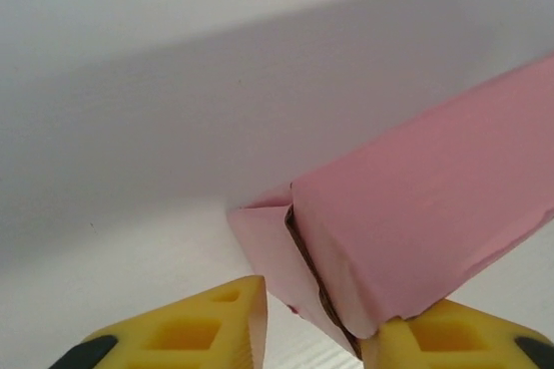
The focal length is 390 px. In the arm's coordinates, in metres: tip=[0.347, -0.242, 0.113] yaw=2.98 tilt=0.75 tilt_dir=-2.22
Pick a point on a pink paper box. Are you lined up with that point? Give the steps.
Pink paper box: pixel (406, 216)
Going straight down, the gripper lands at: (323, 296)
Offset right in the picture ≈ 0.007 m
Offset up in the picture ≈ 0.018 m
Picture right, in the arm's axes = (cos(yaw), sin(yaw)) = (cos(2.98), sin(2.98)) = (-0.987, 0.161)
Picture up, in the arm's axes = (-sin(yaw), cos(yaw)) = (-0.161, -0.987)
Move = offset right · picture right + offset up · picture up = 0.007 · (-0.987, 0.161) + 0.018 · (-0.161, -0.987) = (-0.010, -0.017) m
Target = tip + move = (0.347, -0.242) + (-0.010, -0.017) = (0.337, -0.259) m
Length of the move = √((-0.010)² + (-0.017)²) = 0.01972 m
Lined up (within 0.02 m)? 0.01972 < 0.02, so yes
